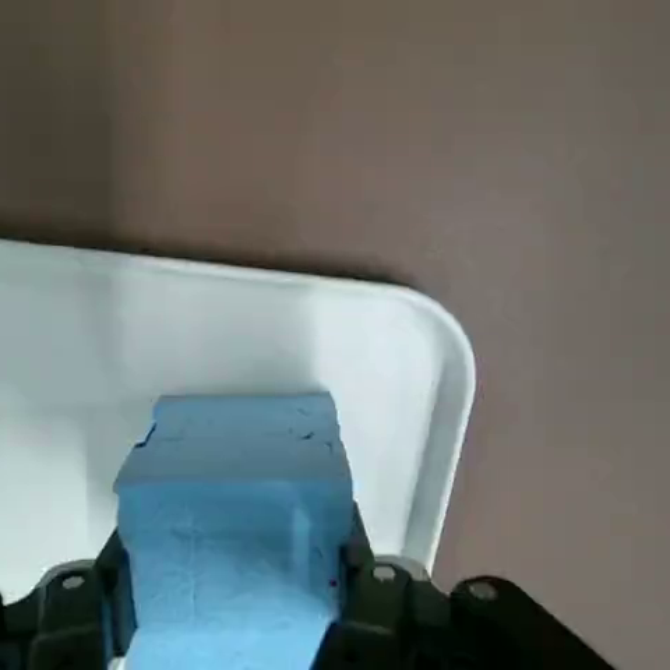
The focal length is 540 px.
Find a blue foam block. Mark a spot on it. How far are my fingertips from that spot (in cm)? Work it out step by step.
Where the fingertips would meet: pixel (247, 526), depth ~ 15.6 cm
Blue foam block: pixel (237, 482), depth ~ 12.8 cm
Forward = object depth - fingertip depth = 12.8 - 15.6 = -2.8 cm
Right of the fingertips ~ -0.1 cm
Down from the fingertips ~ -2.0 cm
Total distance = sqrt(forward**2 + right**2 + down**2) = sqrt((-2.8)**2 + (-0.1)**2 + (-2.0)**2) = 3.4 cm
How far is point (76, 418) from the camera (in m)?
0.176
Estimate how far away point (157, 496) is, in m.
0.128
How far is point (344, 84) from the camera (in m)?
0.155
